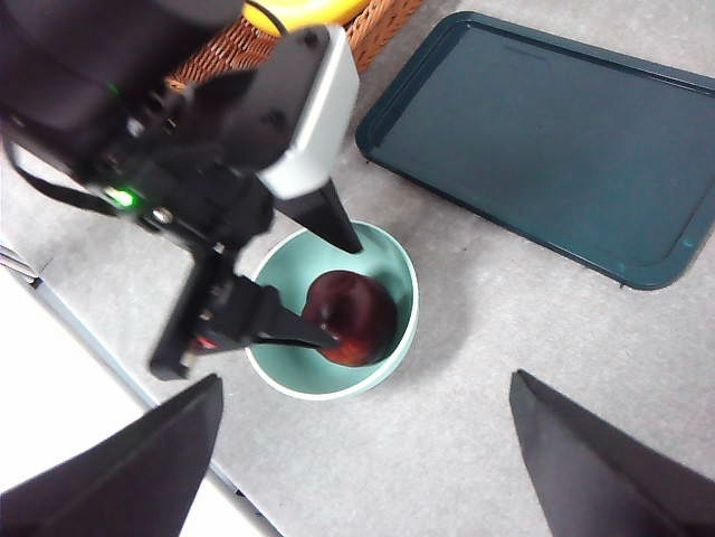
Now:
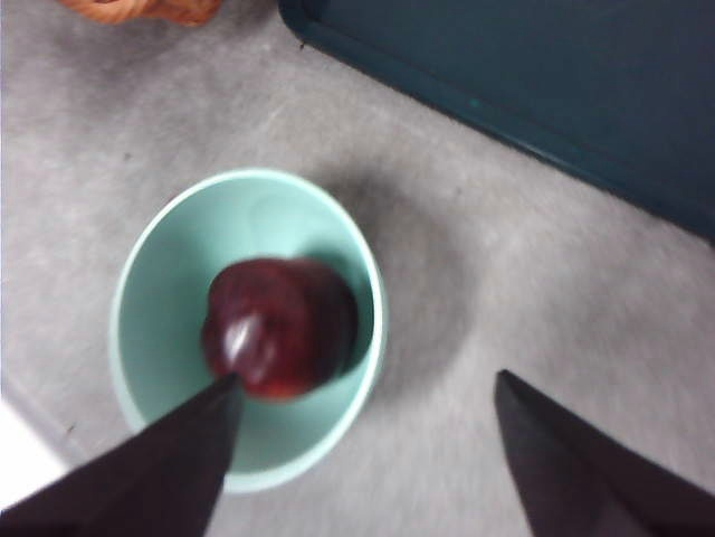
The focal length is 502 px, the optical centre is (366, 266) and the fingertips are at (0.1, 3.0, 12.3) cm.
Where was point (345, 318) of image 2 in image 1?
[390, 317]
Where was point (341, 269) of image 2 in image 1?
[388, 289]
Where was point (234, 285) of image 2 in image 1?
[326, 282]
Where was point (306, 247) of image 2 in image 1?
[369, 272]
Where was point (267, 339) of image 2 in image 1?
[347, 313]
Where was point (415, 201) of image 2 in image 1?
[435, 254]
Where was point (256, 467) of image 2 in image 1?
[325, 391]
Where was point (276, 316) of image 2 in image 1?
[353, 300]
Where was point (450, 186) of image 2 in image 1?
[459, 245]
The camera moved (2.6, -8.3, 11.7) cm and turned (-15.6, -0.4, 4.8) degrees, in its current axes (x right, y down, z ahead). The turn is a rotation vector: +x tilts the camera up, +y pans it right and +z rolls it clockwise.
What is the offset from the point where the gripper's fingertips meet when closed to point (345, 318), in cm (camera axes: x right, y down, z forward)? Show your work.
Match in image 1: (390, 317)
Lens distortion: small
Without the rotation = (390, 317) rotated by (15.6, 0.4, -4.8) degrees = (392, 177)
Shift in y = 177 - 318 = -141 px
Pixels from centre = 177 - 266 = -89 px
Depth = (focal length * move down - pixels from centre * move ahead) / shift = (502 * (-8.3) - (-89) * 11.7) / (-141) = (-4166.6 - (-1041.3)) / (-141) = -3125.3 / (-141) = 22.2 cm
Right of the camera = (x - centre x) * depth / focal length = (345 - 366) * 22.2 / 502 = -0.9 cm
Down from the camera = (y - centre y) * depth / focal length = (318 - 266) * 22.2 / 502 = 2.3 cm
From the fingertips = (right, down, depth) - fingertips = (-0.9, 2.3, 22.2) - (0.1, 3.0, 12.3) = (-1.0, -0.7, 9.9) cm
Between the fingers? no
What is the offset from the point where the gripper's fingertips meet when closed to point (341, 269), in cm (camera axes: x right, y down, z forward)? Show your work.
Match in image 1: (388, 289)
Lens distortion: small
Without the rotation = (388, 289) rotated by (15.6, 0.4, -4.8) degrees = (388, 148)
Shift in y = 148 - 269 = -121 px
Pixels from centre = 148 - 266 = -118 px
Depth = (focal length * move down - pixels from centre * move ahead) / shift = (502 * (-8.3) - (-118) * 11.7) / (-121) = (-4166.6 - (-1380.6)) / (-121) = -2786 / (-121) = 23.0 cm
Right of the camera = (x - centre x) * depth / focal length = (341 - 366) * 23.0 / 502 = -1.1 cm
Down from the camera = (y - centre y) * depth / focal length = (269 - 266) * 23.0 / 502 = 0.1 cm
From the fingertips = (right, down, depth) - fingertips = (-1.1, 0.1, 23.0) - (0.1, 3.0, 12.3) = (-1.2, -2.9, 10.7) cm
Between the fingers? no
